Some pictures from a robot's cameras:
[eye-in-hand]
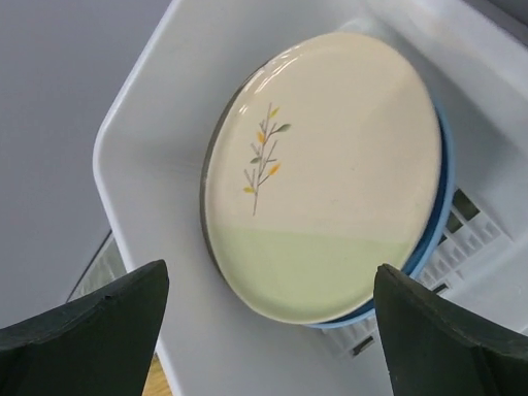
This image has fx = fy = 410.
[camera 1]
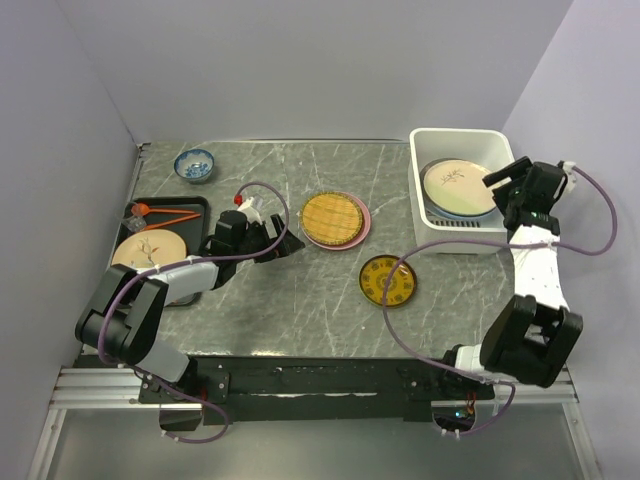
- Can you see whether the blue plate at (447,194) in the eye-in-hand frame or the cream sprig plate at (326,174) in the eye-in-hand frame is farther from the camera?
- the cream sprig plate
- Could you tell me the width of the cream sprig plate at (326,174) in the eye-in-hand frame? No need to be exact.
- roughly 0.21 metres
